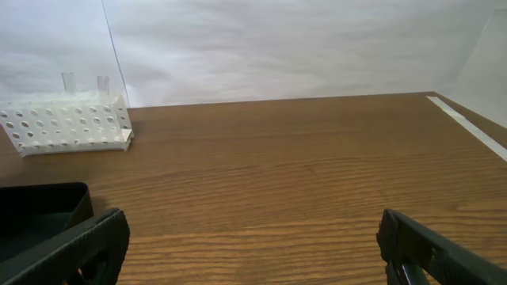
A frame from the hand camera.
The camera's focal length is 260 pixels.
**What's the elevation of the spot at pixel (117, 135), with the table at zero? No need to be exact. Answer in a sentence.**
It's 3 centimeters up.

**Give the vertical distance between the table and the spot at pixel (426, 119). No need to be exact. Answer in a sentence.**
It's 0 centimeters up.

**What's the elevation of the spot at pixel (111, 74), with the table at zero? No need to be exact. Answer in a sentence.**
It's 8 centimeters up.

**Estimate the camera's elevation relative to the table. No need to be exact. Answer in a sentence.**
It's 25 centimeters up.

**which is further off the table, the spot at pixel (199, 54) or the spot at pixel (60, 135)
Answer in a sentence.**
It's the spot at pixel (199, 54).

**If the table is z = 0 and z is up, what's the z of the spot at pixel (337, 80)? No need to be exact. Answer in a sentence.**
Its height is 4 centimeters.

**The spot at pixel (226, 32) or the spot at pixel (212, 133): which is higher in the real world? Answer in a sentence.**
It's the spot at pixel (226, 32).

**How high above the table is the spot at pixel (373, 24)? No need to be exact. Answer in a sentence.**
It's 17 centimeters up.

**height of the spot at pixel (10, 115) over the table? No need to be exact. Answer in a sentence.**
It's 8 centimeters up.

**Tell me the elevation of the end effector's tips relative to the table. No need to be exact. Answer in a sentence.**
I'd estimate 18 centimeters.

